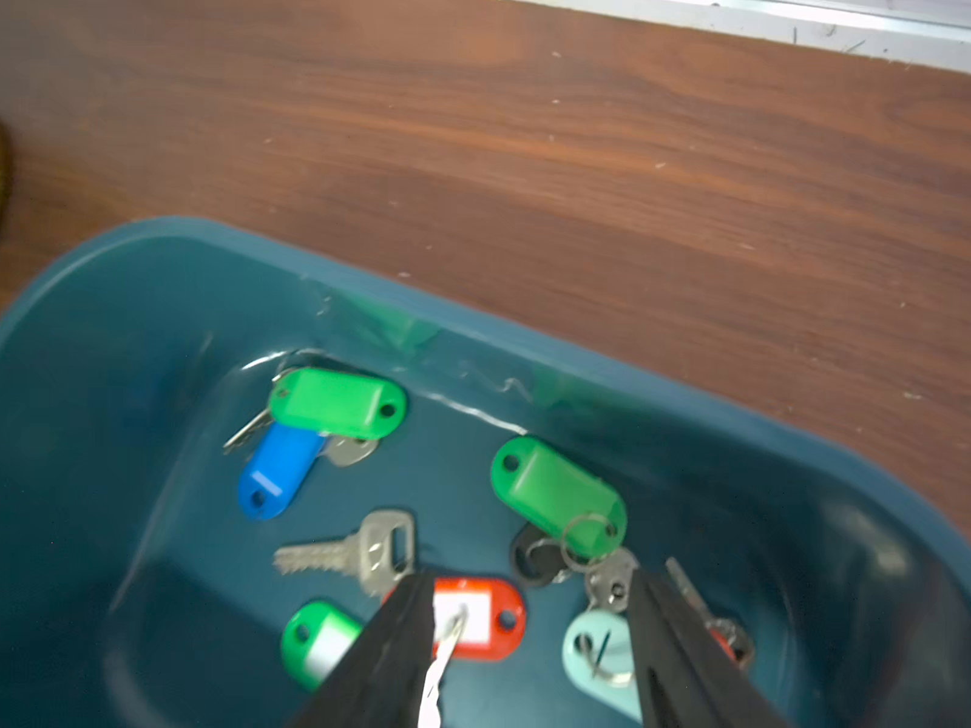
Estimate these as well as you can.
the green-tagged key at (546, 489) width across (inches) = 1
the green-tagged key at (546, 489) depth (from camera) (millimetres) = 140
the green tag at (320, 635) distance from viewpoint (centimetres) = 14
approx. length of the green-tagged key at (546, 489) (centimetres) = 5
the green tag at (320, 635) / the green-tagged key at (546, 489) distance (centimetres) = 9
